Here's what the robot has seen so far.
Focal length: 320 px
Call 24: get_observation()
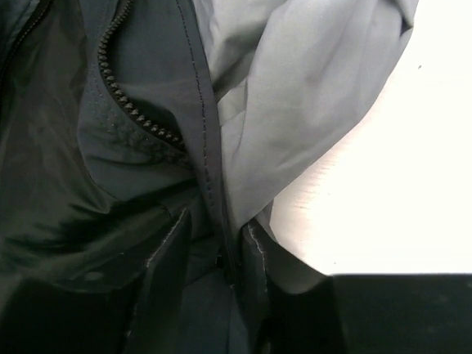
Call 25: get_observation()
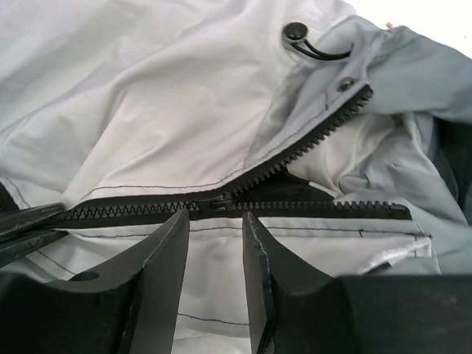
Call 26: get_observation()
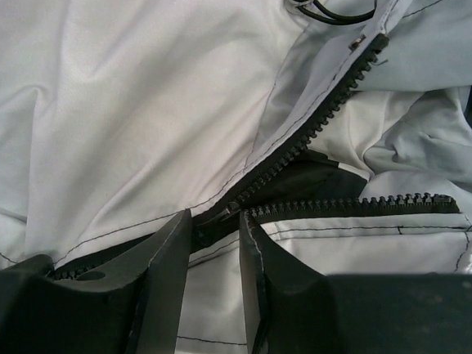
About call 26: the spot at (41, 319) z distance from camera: 1.5 inches.
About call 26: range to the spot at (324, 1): 6.5 inches.
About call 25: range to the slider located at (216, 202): 7.1 inches.
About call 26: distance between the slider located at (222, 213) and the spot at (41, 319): 4.6 inches.
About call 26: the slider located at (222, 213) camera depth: 6.1 inches.
